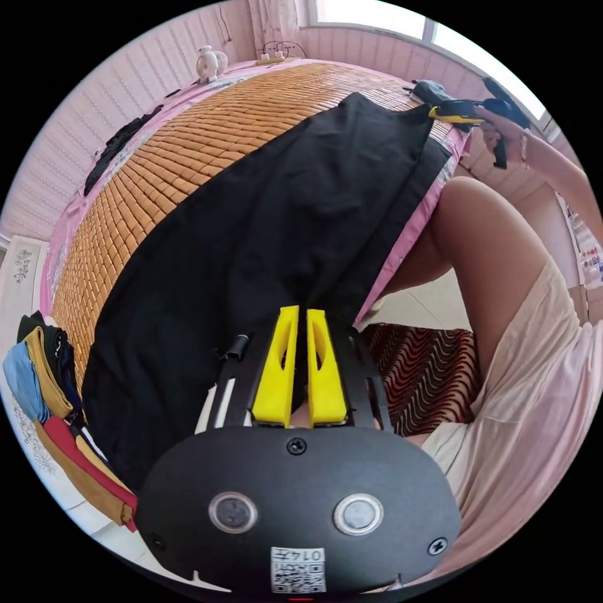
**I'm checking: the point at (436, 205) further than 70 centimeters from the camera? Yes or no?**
No.

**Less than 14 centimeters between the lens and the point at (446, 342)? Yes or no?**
No.

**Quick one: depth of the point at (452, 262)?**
~34.6 centimeters.

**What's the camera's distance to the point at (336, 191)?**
~26.2 centimeters.

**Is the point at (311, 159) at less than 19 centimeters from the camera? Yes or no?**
No.

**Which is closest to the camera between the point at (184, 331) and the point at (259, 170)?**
The point at (184, 331).

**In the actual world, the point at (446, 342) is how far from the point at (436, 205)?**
~32.8 centimeters.

